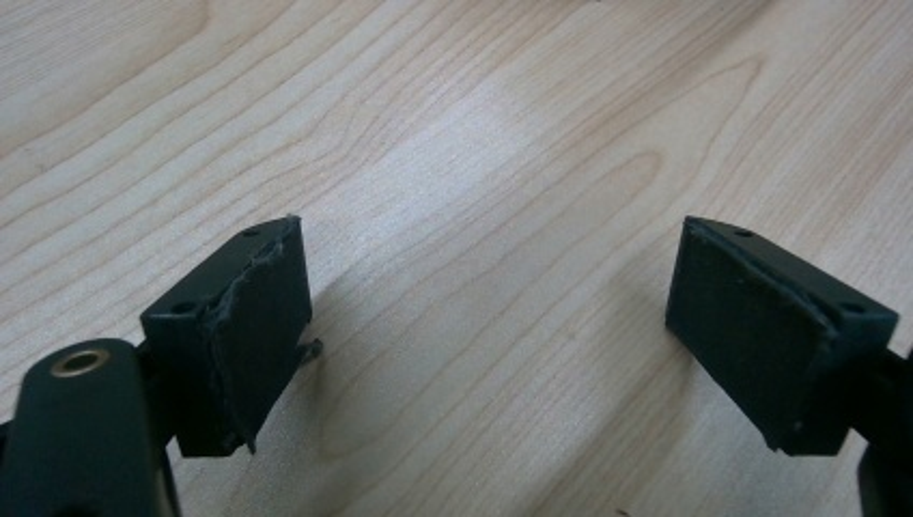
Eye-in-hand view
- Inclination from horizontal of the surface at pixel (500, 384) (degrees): 0
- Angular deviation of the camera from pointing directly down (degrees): 24
